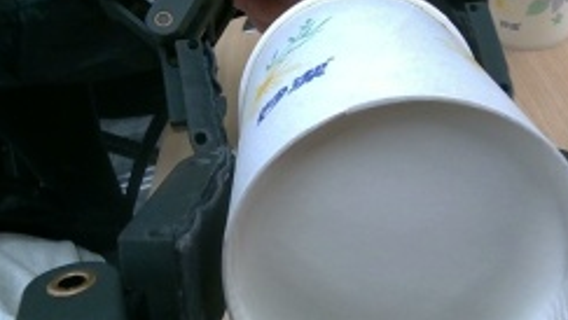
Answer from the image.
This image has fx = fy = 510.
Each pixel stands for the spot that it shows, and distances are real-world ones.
What's the spatial distance between the point at (333, 145) and the point at (424, 309)? 2.9 cm
Between the point at (162, 288) and the point at (305, 300), what's the distance? 2.0 cm
Could you estimate how far the point at (162, 288) is from the camera? 7.0 cm
Please tell me the depth of the point at (305, 300) as seen from the camera. 7.6 cm
I want to know how far the point at (333, 145) is from the camera. 6.8 cm
